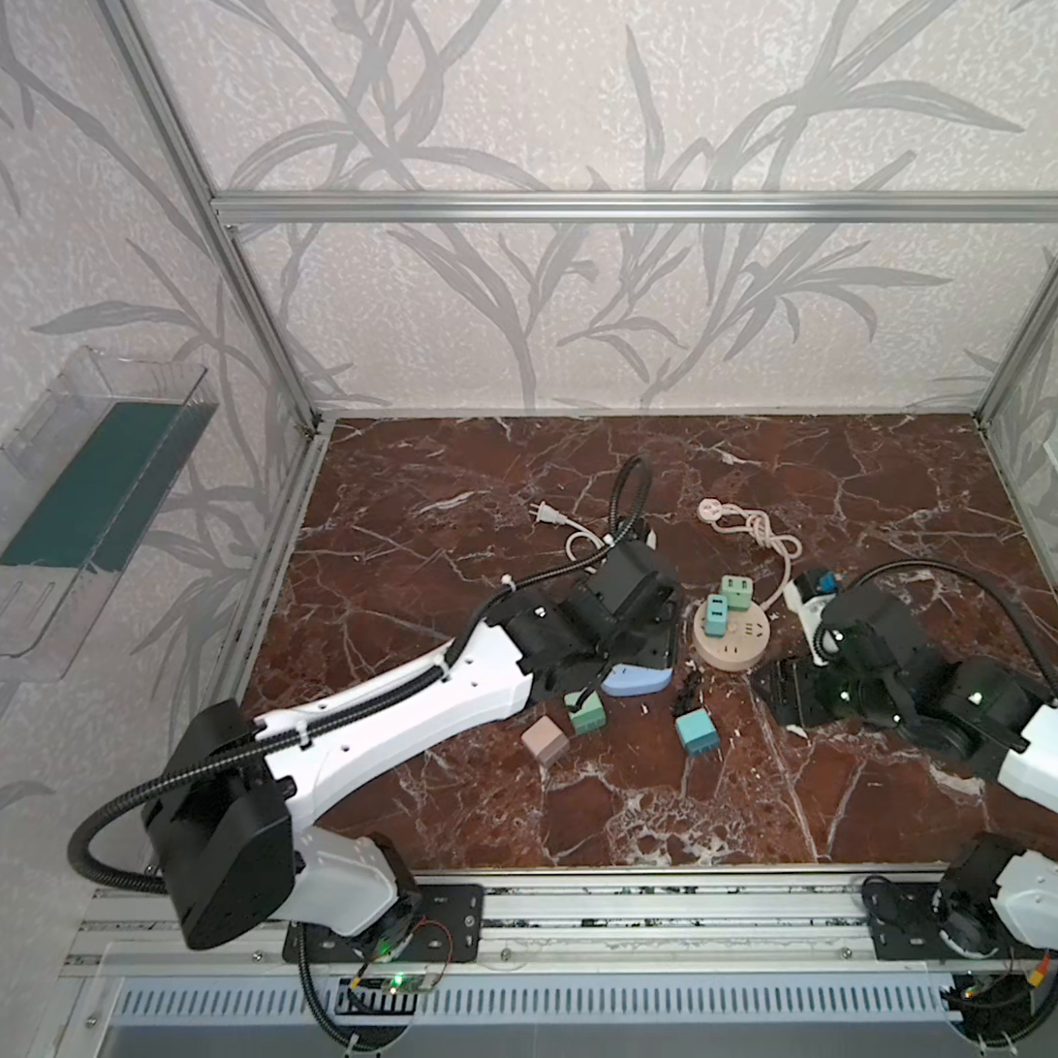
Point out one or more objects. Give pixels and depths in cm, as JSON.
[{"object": "pink power strip cable", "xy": [727, 519], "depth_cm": 109.6}, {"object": "teal cube charger", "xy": [700, 736], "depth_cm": 86.2}, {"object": "black coiled usb cable", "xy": [691, 696], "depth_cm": 90.7}, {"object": "pink cube charger", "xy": [545, 742], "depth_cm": 85.4}]
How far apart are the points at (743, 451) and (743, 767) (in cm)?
52.1
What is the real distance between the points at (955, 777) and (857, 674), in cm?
36.8
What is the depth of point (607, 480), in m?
1.157
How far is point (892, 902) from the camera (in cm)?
76.4
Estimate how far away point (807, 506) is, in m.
1.124
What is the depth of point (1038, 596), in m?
1.022
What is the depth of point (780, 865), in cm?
79.9
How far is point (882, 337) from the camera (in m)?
1.176
